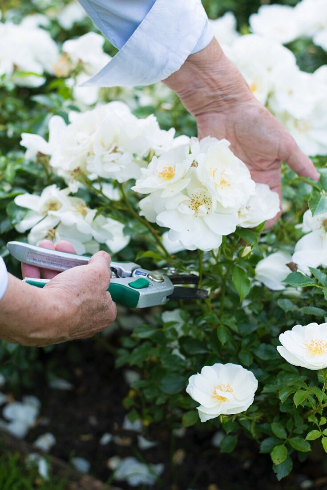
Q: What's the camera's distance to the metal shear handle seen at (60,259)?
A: 87.7 cm.
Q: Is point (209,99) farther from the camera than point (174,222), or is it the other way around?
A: Point (209,99).
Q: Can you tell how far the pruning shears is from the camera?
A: 87.1 cm.
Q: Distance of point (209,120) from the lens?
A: 99.1 cm.
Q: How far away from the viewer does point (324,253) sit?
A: 88.1 cm.
